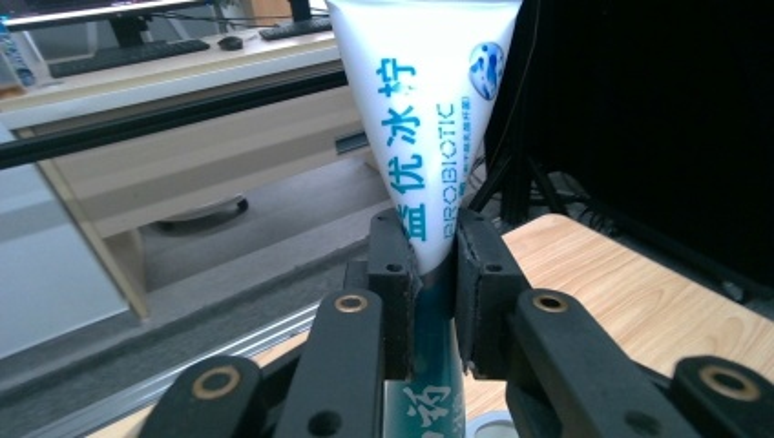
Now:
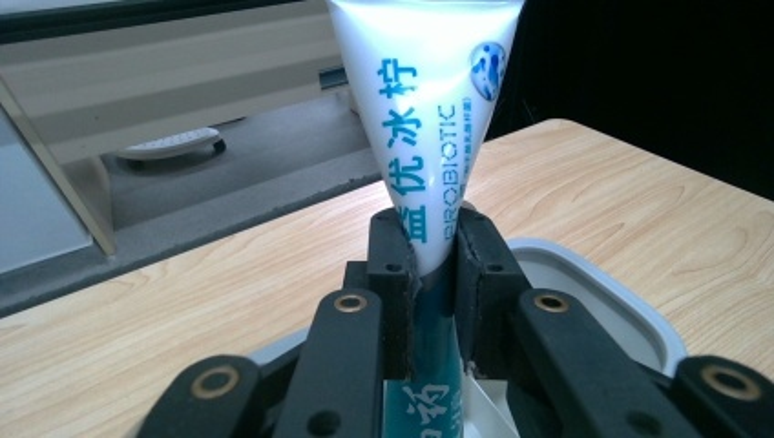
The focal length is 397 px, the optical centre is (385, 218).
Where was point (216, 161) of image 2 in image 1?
[240, 219]
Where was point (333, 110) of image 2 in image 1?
[348, 164]
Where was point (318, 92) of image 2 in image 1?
[334, 156]
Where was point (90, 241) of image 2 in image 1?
[126, 307]
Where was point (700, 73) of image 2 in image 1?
[694, 137]
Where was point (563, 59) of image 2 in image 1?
[564, 119]
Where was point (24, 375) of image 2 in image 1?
out of view
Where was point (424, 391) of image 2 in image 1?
moved
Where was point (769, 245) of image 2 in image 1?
[735, 355]
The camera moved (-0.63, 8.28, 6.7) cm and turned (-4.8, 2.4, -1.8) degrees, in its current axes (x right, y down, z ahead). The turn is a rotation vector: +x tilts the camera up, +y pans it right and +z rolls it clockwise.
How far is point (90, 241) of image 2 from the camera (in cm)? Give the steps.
Match in image 1: (126, 307)
Lens distortion: small
Without the rotation = (126, 307) rotated by (4.8, -2.4, 1.8) degrees = (103, 266)
Parallax in y = 266 − 241 = 25 px
Pixels from centre = 266 − 218 = 48 px
Depth = (focal length × move down − pixels from centre × move ahead) / parallax = (397 × 8.28 − 48 × 6.7) / 25 = (3287.16 − 321.6) / 25 = 2965.56 / 25 = 118.6 cm
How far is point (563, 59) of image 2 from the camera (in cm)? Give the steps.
Match in image 1: (564, 119)
Lens distortion: small
Without the rotation = (564, 119) rotated by (4.8, -2.4, 1.8) degrees = (552, 91)
Parallax in y = 91 − 59 = 32 px
Pixels from centre = 91 − 218 = -127 px
Depth = (focal length × move down − pixels from centre × move ahead) / parallax = (397 × 8.28 − (-127) × 6.7) / 32 = (3287.16 − (-850.9)) / 32 = 4138.06 / 32 = 129.3 cm
